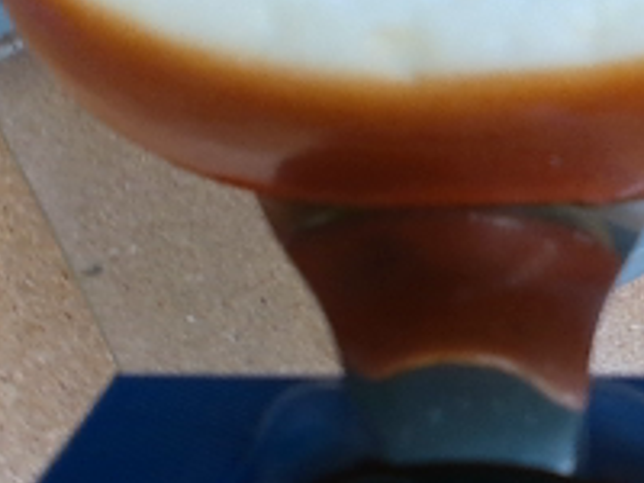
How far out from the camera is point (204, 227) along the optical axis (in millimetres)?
362

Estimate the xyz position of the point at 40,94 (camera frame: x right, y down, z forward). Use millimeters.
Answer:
(-105, -55, 376)

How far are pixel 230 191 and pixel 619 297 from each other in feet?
0.483

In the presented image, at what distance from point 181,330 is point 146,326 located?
13 mm

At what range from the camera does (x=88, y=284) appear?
0.358 m

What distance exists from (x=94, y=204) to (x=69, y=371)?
62 mm

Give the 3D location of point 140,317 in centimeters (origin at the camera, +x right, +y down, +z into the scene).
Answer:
(-6.5, 2.7, 35.4)

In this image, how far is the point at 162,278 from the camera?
0.358 m

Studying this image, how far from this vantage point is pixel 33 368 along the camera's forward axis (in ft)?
1.151

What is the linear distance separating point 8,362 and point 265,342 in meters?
0.090

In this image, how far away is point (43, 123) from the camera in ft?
1.225

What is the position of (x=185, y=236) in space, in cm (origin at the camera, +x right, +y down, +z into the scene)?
(-5.0, -0.2, 36.1)

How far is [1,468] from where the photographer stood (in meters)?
0.343

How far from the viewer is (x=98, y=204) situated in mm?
365

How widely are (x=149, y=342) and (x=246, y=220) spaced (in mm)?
56

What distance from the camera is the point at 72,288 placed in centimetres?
35.8

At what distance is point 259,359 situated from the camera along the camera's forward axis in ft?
1.147
